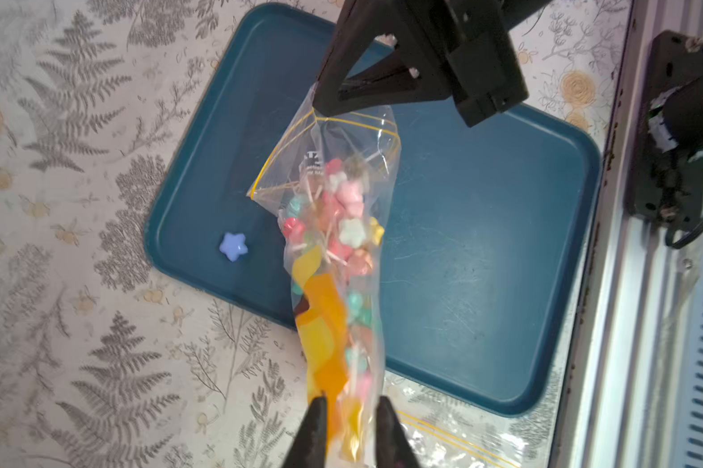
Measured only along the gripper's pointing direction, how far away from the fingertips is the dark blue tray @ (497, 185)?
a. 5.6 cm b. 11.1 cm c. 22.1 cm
c. 22.1 cm
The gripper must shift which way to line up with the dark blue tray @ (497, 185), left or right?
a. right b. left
a. right
